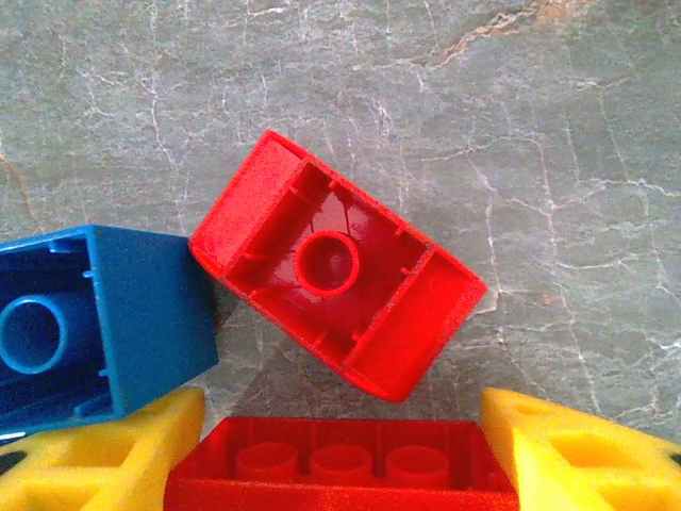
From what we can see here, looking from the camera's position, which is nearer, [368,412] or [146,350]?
[146,350]

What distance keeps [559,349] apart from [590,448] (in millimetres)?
30

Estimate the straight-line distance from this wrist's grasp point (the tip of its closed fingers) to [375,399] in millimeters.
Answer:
12

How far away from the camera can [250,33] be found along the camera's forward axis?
10.8 cm

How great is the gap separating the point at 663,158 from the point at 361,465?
0.316 feet

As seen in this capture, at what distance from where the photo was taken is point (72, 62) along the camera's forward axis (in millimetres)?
113

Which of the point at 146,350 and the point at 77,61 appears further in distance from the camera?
the point at 77,61

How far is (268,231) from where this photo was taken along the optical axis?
86 mm

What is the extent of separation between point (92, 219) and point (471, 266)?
10.1 centimetres

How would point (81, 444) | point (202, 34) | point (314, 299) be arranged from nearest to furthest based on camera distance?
point (81, 444)
point (314, 299)
point (202, 34)

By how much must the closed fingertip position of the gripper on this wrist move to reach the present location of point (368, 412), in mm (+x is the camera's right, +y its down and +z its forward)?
(6, 5, 10)

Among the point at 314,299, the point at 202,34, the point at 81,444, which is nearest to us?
the point at 81,444

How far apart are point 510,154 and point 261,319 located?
0.074 meters

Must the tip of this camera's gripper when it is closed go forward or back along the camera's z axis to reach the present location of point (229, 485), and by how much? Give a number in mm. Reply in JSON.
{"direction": "back", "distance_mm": 26}

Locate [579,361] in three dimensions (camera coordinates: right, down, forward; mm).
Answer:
(56, 26, 98)

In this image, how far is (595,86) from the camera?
3.87 inches

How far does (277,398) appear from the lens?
0.106 metres

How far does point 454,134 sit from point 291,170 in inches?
1.69

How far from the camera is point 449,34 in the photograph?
0.336ft

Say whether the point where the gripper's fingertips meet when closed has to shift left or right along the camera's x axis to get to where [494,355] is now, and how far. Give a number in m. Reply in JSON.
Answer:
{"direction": "right", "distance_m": 0.036}

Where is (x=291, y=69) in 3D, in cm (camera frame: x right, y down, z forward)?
(-1.4, -4.7, 10.7)

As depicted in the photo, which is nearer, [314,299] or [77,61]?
[314,299]

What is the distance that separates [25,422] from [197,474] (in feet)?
0.099

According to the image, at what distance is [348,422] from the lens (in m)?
0.095

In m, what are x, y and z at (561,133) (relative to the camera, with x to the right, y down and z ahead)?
(0.052, -0.028, 0.099)

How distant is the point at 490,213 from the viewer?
101 mm

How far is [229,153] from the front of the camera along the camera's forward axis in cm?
10.8
